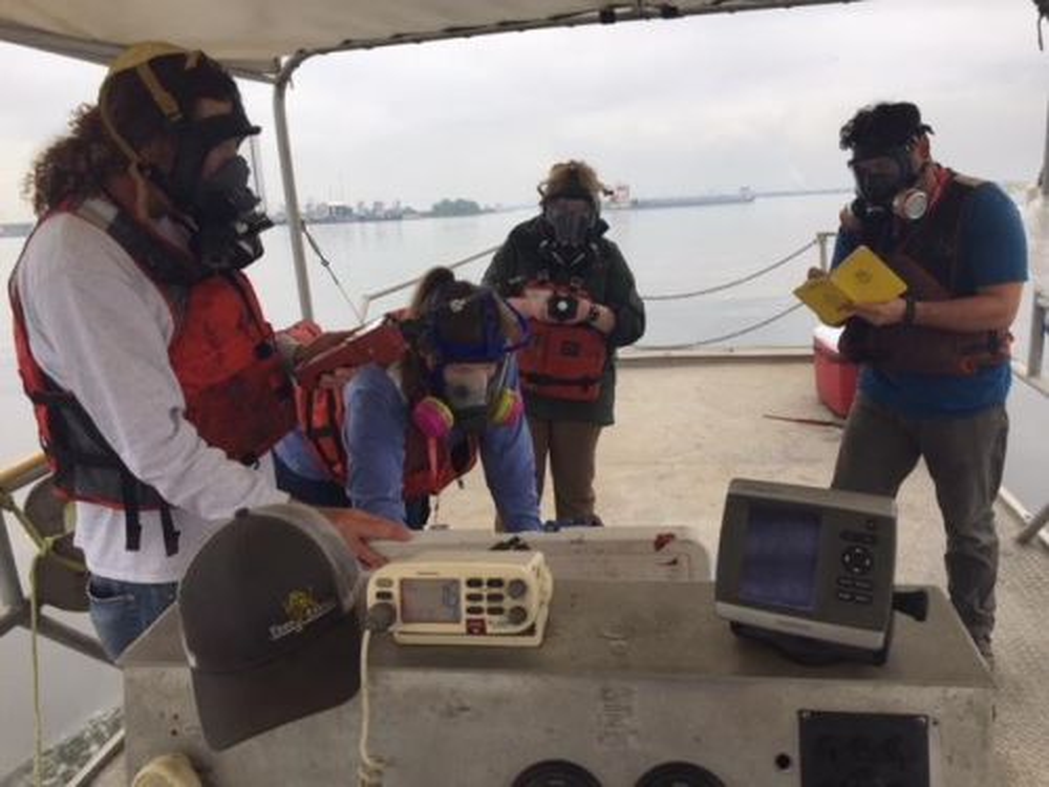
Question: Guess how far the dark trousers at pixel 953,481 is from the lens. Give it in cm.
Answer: 376.6

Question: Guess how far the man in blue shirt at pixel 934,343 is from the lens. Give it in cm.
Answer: 369.3

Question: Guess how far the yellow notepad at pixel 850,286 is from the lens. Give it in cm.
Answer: 366.3

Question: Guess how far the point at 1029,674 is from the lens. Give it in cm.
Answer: 401.0

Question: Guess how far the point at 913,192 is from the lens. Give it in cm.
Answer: 363.0

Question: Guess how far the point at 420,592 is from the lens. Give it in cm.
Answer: 209.4

